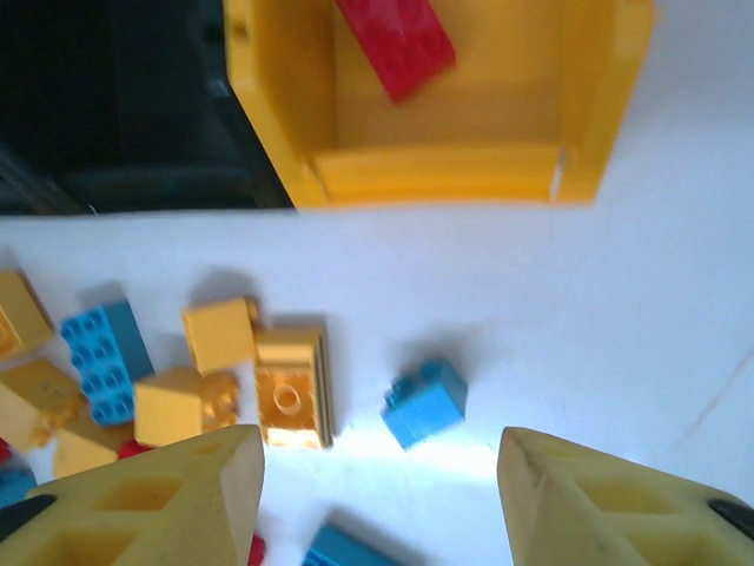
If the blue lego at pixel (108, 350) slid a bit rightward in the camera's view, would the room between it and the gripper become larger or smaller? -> Smaller.
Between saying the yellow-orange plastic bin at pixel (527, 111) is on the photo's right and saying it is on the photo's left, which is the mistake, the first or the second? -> The second.
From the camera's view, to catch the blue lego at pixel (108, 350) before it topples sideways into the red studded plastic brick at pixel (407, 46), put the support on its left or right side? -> Right.
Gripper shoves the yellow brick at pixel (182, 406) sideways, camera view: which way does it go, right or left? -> Left.
